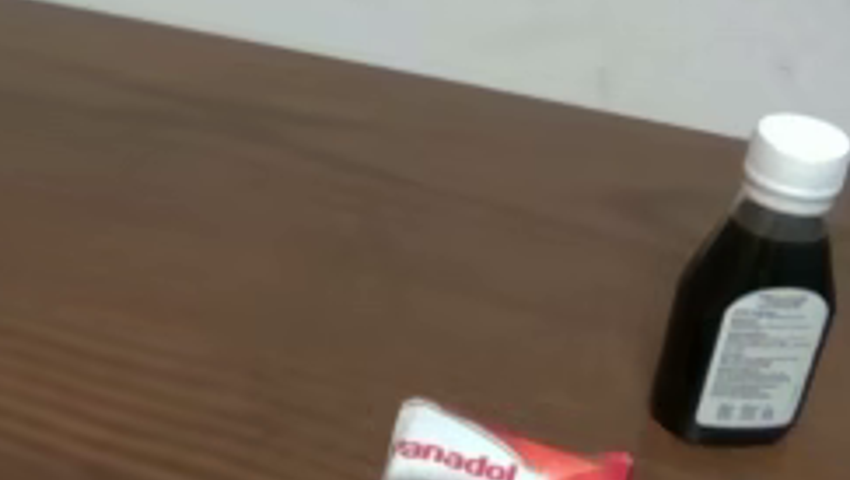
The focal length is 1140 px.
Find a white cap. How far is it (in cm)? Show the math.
Location: (799, 148)
Edges: (751, 153), (846, 177)
Span in pixels = sqrt((846 - 751)^2 + (177 - 153)^2) = 98 px
Real span: about 2.8 cm
Depth = focal length * real span / span in pixels = 1140 * 2.8 / 98 = 32.6 cm
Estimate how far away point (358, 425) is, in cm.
38.0
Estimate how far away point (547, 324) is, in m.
0.443
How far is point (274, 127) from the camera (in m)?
0.566
